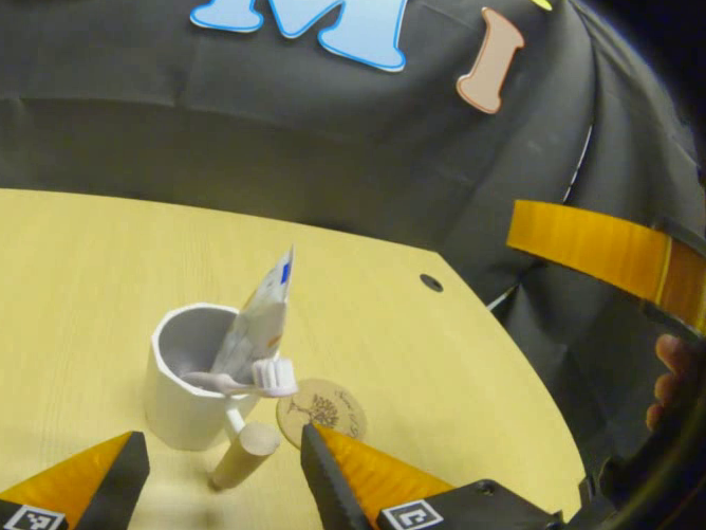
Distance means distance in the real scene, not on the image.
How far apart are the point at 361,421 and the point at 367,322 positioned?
0.617 feet

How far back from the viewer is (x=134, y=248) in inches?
15.39

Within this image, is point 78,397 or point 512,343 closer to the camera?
point 78,397

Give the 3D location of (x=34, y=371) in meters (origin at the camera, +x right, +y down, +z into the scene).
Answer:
(-0.263, 0.105, 0.178)

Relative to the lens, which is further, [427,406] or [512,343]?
[512,343]

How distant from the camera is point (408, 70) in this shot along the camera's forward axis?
0.56 metres

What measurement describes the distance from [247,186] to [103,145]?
274 millimetres

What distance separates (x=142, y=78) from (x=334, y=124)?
340 millimetres

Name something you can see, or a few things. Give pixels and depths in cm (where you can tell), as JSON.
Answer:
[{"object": "small wooden cylinder", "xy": [243, 455], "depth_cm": 14.5}, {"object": "toothpaste tube", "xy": [261, 320]}, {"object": "white cup", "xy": [184, 393], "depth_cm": 15.7}, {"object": "toothbrush", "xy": [251, 380]}]

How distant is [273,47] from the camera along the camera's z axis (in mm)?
445

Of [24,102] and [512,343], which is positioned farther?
[512,343]

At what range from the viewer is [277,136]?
54.3cm

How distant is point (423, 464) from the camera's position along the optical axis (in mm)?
316

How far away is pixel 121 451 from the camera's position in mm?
91

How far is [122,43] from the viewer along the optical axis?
33.3cm

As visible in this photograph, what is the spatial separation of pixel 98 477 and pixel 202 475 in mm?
169

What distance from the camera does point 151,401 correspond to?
7.17 inches

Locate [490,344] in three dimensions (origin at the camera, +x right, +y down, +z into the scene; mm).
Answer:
(295, 167, 640)
